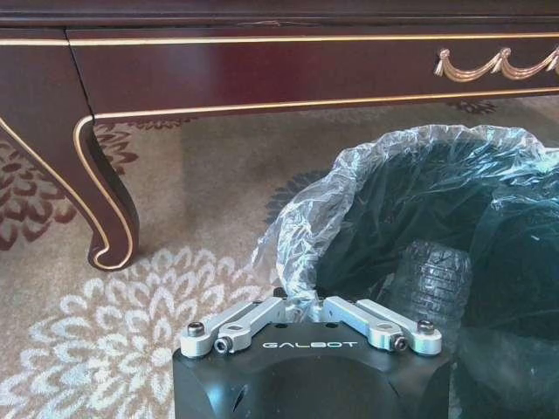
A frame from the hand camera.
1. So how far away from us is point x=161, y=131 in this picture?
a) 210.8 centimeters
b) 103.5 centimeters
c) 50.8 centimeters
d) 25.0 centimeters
b
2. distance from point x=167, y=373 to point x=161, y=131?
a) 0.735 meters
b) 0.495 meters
a
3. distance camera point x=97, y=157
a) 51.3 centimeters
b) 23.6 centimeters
a
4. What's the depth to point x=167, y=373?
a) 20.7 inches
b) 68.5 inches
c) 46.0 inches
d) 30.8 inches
a
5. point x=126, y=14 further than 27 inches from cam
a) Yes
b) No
b
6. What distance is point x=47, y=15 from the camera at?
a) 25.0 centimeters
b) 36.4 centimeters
b
